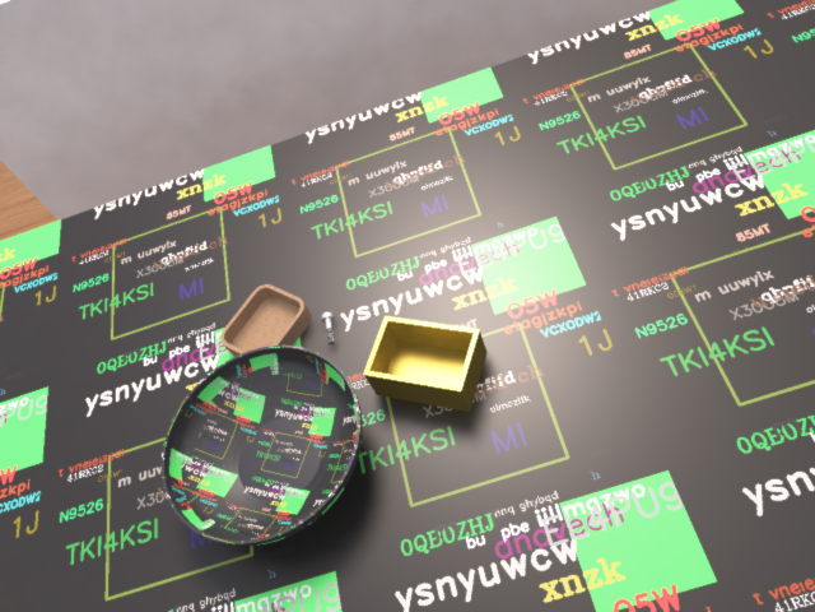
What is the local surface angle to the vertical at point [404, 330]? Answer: About 0 deg.
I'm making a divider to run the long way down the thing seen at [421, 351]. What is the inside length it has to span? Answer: About 7 cm.
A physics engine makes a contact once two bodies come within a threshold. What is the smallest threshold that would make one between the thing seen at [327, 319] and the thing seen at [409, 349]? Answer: About 5 cm.
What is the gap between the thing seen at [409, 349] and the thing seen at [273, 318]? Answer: About 9 cm.
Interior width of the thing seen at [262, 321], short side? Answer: About 5 cm.
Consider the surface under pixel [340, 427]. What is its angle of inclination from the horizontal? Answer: About 31 deg.
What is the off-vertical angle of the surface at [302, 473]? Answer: About 90 deg.
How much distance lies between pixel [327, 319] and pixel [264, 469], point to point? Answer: About 14 cm.
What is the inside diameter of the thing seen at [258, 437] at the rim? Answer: About 16 cm.
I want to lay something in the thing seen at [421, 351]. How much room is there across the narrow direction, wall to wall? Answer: About 5 cm.
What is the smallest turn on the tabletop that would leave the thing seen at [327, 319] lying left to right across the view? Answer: About 79 deg.
